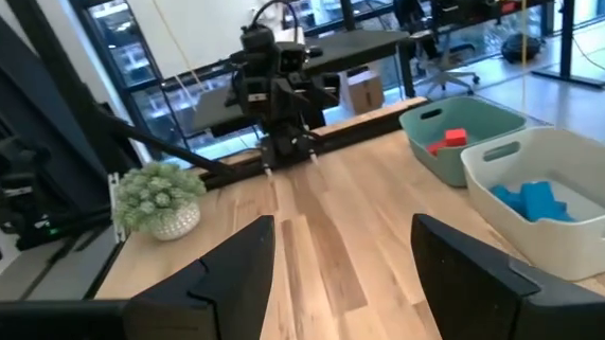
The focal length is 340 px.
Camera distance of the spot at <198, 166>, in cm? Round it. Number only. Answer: 81
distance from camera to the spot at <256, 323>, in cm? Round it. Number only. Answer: 9
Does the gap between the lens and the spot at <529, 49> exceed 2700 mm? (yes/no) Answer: Yes.
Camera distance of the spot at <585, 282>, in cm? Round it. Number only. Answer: 34
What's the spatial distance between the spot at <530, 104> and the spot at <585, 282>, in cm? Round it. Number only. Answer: 287
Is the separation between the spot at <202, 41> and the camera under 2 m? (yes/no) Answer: No.
